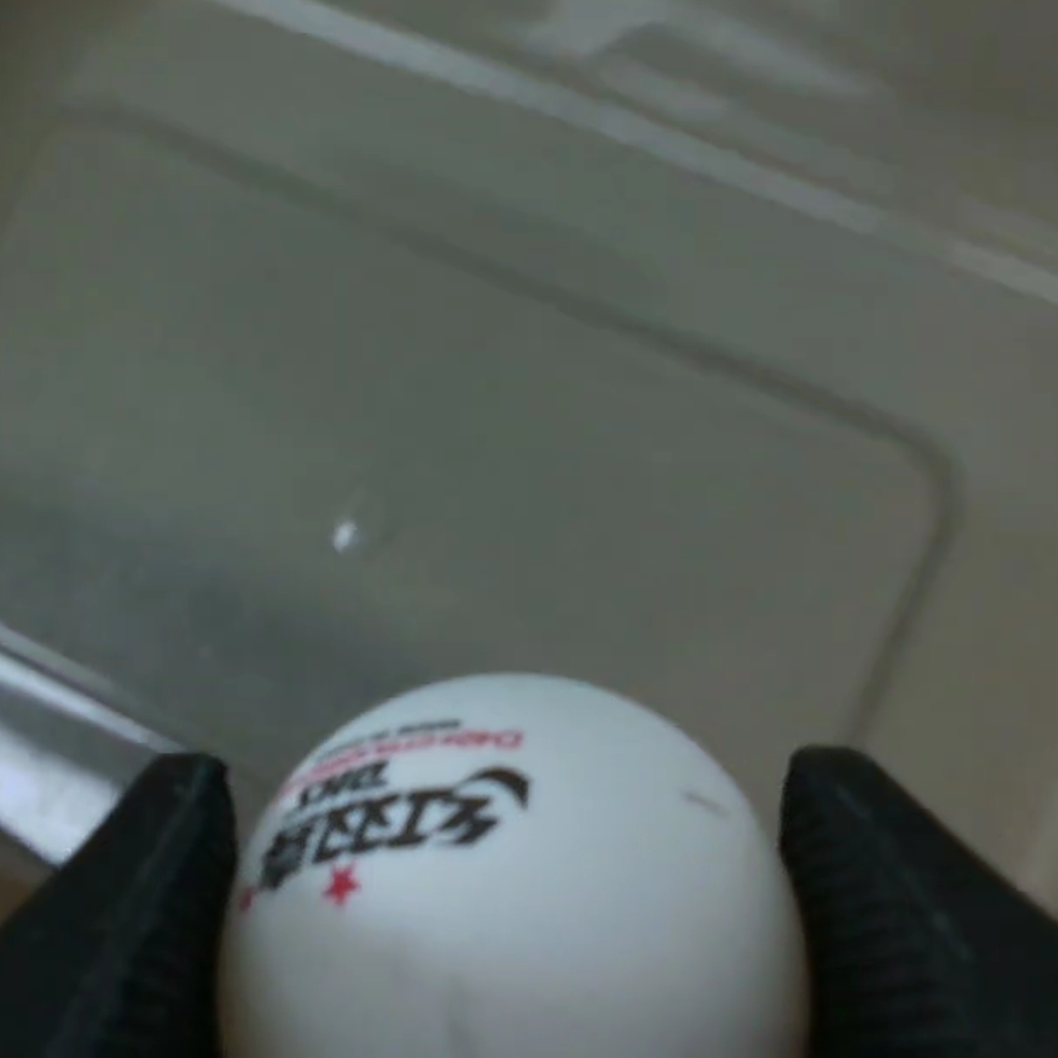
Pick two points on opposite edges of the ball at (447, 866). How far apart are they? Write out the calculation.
Real span ≈ 3.4 cm
Edges: (239, 866), (780, 866)
Span in pixels = 780 - 239 = 541 px
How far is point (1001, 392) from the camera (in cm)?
24.1
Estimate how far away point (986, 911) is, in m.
0.089
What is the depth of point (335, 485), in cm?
26.3
